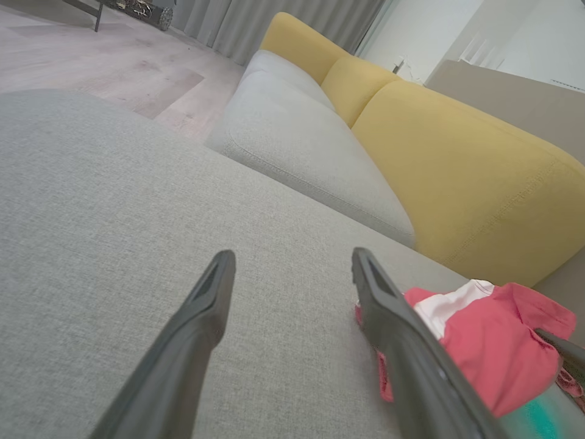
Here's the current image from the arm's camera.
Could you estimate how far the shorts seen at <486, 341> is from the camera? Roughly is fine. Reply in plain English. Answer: Around 25 cm.
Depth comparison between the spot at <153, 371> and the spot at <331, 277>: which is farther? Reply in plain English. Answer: The spot at <331, 277> is deeper.
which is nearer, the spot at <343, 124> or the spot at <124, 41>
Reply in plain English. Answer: Pretty sure it's the spot at <343, 124>.
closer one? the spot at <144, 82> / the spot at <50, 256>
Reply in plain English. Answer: The nearer one is the spot at <50, 256>.
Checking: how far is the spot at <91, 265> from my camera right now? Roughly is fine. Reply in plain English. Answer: Somewhere near 19 cm.
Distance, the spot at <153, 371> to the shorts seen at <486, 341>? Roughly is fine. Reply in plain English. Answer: Straight line: 28 cm.
